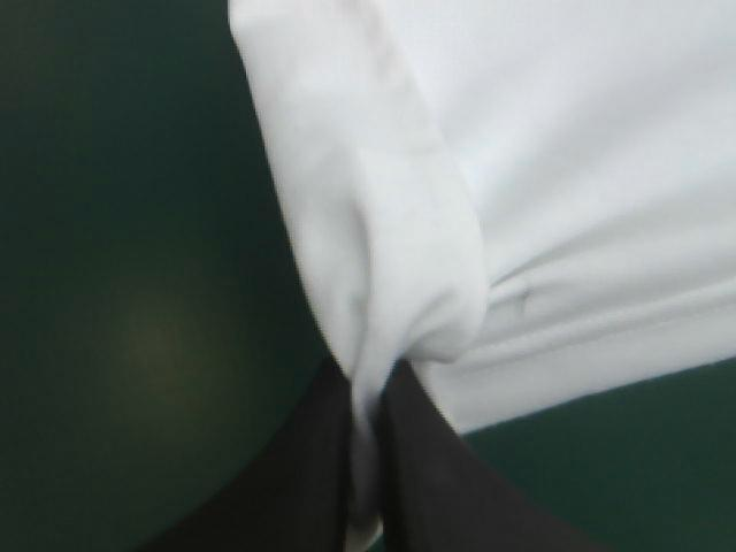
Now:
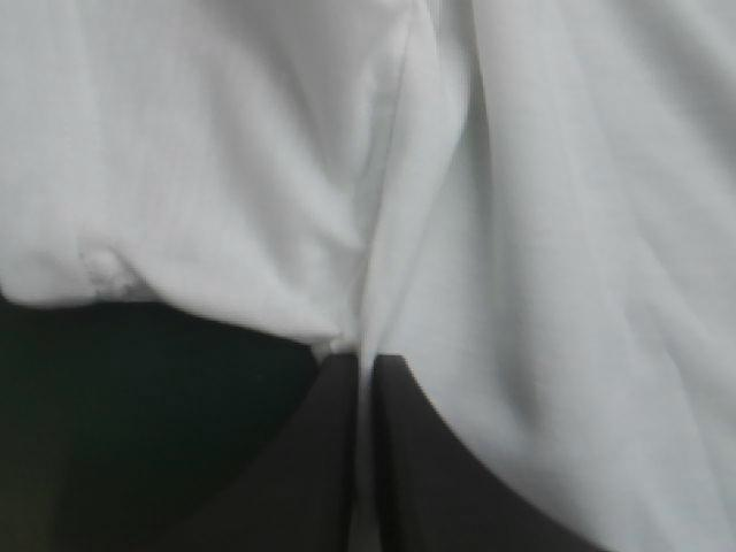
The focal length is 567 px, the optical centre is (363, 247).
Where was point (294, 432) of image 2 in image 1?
on the gripper
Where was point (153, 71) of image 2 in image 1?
out of view
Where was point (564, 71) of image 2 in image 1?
out of view
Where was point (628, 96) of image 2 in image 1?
out of view
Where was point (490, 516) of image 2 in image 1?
on the gripper
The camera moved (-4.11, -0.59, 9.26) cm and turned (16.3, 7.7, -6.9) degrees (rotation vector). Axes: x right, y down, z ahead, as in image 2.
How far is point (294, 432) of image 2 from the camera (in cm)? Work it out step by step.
In image 1: it moves with the camera, so can't triangulate
Depth by eye ≈ 8.6 cm
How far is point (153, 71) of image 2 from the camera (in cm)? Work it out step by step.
In image 1: out of view, so can't triangulate
Depth by eye ≈ 12.8 cm
